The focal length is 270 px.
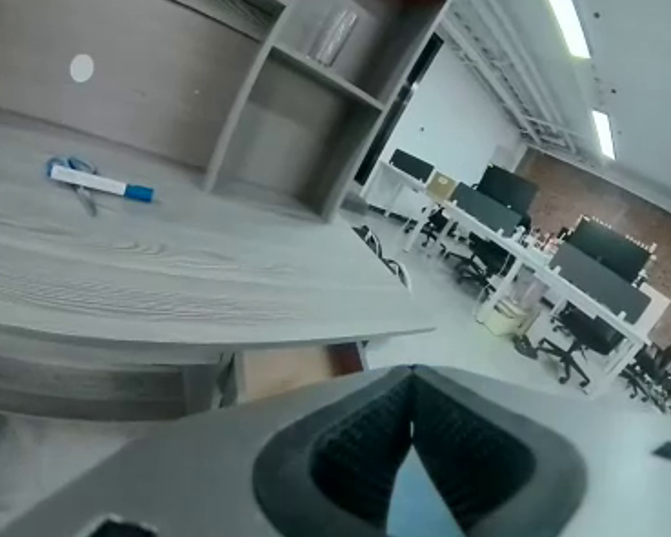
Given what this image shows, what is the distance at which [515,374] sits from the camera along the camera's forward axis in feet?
5.527

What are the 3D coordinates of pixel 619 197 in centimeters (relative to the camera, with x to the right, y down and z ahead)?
(470.1, -108.9, 292.8)

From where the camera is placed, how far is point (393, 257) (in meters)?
2.824

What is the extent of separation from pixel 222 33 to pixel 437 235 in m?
3.594

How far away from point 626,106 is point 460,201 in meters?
2.402

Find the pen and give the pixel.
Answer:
(99, 184)

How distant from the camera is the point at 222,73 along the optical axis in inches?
17.90

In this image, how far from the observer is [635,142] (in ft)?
6.582

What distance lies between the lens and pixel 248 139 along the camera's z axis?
554mm

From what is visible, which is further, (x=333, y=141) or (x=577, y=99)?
(x=577, y=99)

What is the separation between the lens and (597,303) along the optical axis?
137.5cm

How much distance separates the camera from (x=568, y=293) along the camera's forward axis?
1549 mm

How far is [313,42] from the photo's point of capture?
0.465m

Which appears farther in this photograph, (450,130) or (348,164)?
(450,130)

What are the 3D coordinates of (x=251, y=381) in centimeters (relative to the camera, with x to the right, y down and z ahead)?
(-11.1, 14.5, 35.6)

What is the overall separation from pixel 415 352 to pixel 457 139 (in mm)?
3746

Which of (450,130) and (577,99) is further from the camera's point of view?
(450,130)

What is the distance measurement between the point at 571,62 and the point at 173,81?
3554 millimetres
